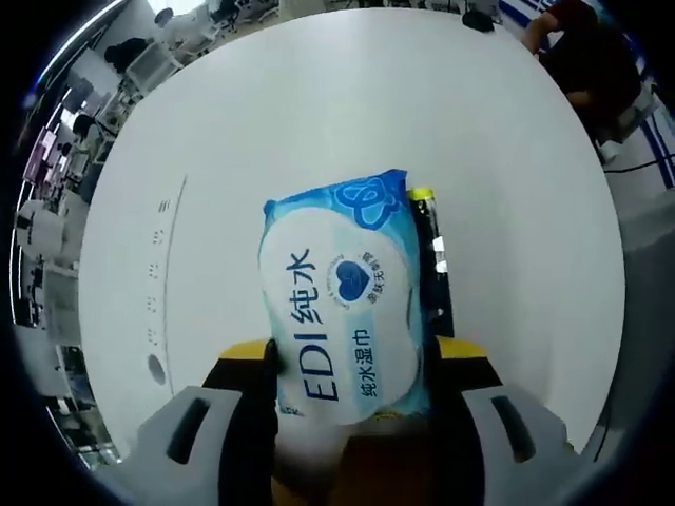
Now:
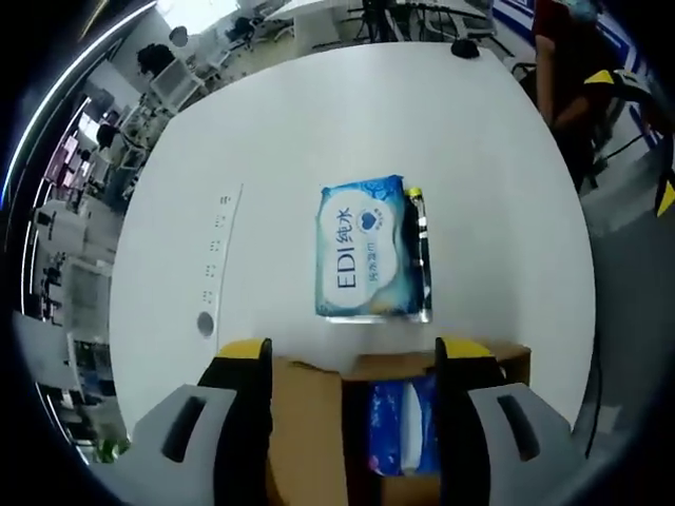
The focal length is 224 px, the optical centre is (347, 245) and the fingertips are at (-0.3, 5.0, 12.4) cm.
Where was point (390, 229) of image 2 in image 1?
[401, 301]
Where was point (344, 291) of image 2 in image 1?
[319, 403]
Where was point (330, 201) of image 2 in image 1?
[274, 231]
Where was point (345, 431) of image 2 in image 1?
out of view
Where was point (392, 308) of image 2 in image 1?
[402, 414]
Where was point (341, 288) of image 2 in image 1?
[313, 398]
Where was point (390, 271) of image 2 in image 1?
[403, 382]
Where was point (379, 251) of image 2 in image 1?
[378, 346]
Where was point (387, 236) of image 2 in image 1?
[395, 317]
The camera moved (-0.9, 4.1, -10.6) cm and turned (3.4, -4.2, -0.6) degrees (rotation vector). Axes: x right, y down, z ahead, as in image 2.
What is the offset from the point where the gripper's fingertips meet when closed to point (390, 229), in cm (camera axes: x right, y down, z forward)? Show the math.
In image 1: (401, 301)
Lens distortion: small
Without the rotation = (401, 301) rotated by (-3.4, 4.2, 0.6) degrees = (419, 317)
Shift in y = 317 − 229 = 88 px
Pixels from centre = 317 − 245 = 72 px
Depth = (focal length × move down − pixels from centre × move ahead) ÷ shift = (224 × 4.1 − 72 × (-10.6)) ÷ 88 = (918.4 − (-763.2)) ÷ 88 = 1681.6 ÷ 88 = 19.1 cm
Right of the camera = (x − centre x) × depth ÷ focal length = (390 − 347) × 19.1 ÷ 224 = 3.7 cm
Down from the camera = (y − centre y) × depth ÷ focal length = (229 − 245) × 19.1 ÷ 224 = -1.4 cm
Offset = (right, down, depth) − fingertips = (3.7, -1.4, 19.1) − (-0.3, 5.0, 12.4) = (4.0, -6.4, 6.7) cm
Between the fingers? no
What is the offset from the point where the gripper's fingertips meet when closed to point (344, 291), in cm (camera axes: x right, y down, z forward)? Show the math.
In image 1: (319, 403)
Lens distortion: too large to triangulate
Depth ≈ 19.3 cm
Right of the camera = (x − centre x) × depth ÷ focal length = (344 − 347) × 19.3 ÷ 224 = -0.3 cm
Down from the camera = (y − centre y) × depth ÷ focal length = (291 − 245) × 19.3 ÷ 224 = 4.0 cm
Offset = (right, down, depth) − fingertips = (-0.3, 4.0, 19.3) − (-0.3, 5.0, 12.4) = (0.0, -1.0, 6.9) cm
Between the fingers? no
